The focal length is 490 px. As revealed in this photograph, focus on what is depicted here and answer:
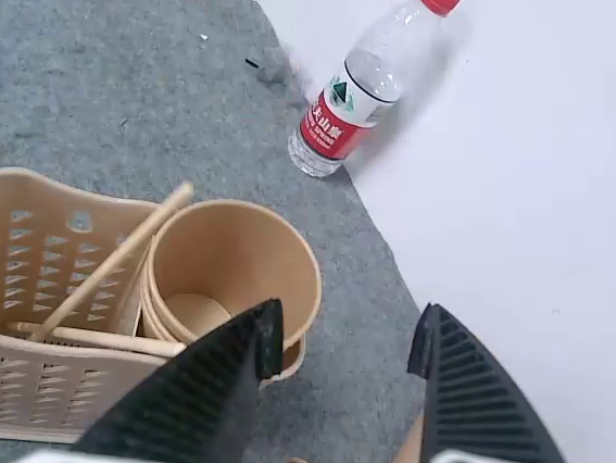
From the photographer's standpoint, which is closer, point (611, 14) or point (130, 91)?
point (611, 14)

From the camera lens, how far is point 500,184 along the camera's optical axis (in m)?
0.452

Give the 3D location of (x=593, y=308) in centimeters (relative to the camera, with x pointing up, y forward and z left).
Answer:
(-6.2, 40.4, -23.2)

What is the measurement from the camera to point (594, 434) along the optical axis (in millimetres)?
415

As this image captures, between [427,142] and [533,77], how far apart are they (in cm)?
11.6

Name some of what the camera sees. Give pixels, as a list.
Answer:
- nested paper cups (233,265)
- basket (15,238)
- water bottle (369,74)

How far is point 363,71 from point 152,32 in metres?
0.257

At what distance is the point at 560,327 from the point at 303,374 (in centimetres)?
22.4

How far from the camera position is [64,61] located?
1.574 ft

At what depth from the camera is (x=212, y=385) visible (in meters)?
0.096

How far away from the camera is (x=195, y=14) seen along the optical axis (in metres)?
0.618

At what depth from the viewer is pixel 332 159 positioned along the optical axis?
54.5cm

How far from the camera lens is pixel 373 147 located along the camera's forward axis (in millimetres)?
556

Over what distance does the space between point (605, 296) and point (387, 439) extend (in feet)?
0.709

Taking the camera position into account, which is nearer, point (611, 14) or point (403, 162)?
point (611, 14)

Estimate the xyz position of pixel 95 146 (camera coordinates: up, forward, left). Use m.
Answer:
(0.077, 0.440, 0.191)

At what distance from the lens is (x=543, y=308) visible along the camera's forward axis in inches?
17.15
